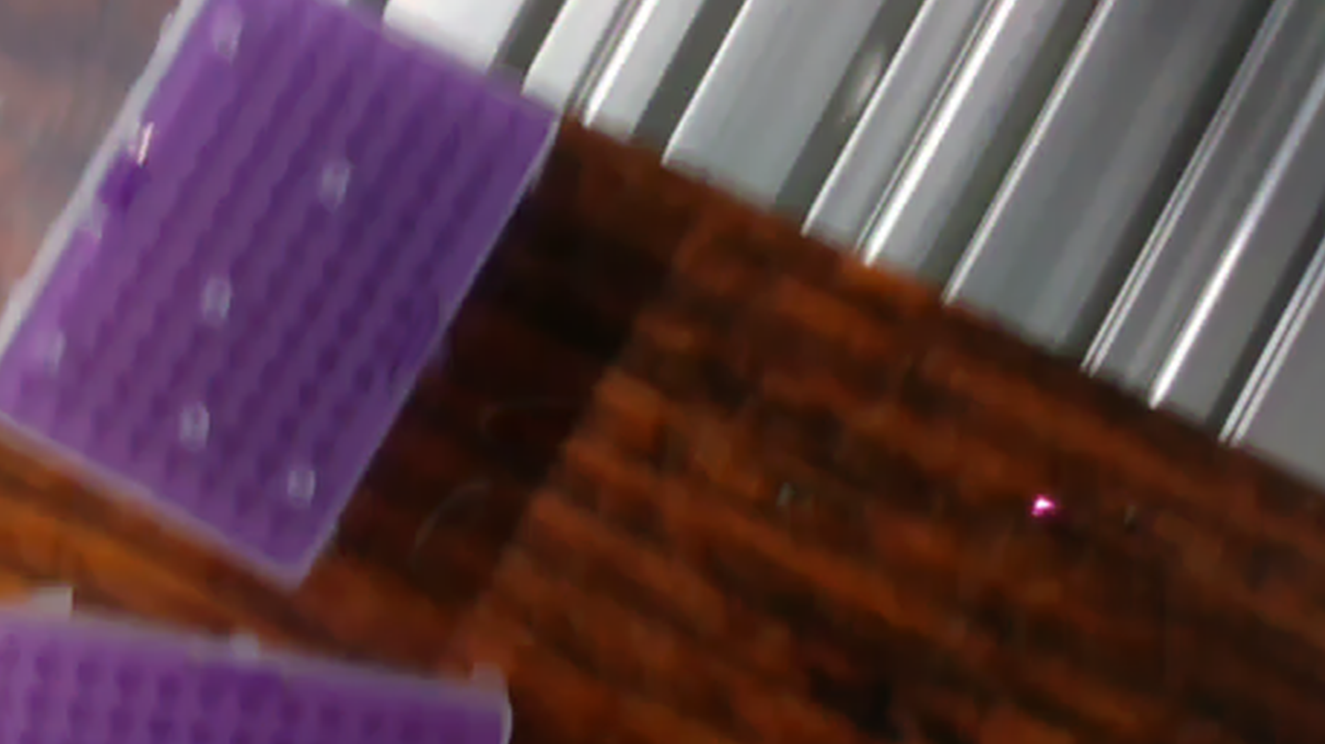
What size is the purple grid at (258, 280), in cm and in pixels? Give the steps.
True size ~ 11.4 cm
Edges: (137, 495), (395, 40)
Apparent size = sqrt((395 - 137)**2 + (495 - 40)**2) = 523 px
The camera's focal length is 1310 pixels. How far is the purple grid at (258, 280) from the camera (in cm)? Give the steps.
Distance = focal length * true size / apparent size = 1310 * 11.4 / 523 = 28.6 cm
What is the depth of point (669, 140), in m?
0.332
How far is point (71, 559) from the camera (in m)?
0.330
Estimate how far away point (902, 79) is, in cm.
33.3
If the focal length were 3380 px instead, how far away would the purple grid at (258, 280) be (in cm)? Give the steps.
Distance = focal length * true size / apparent size = 3380 * 11.4 / 523 = 73.7 cm
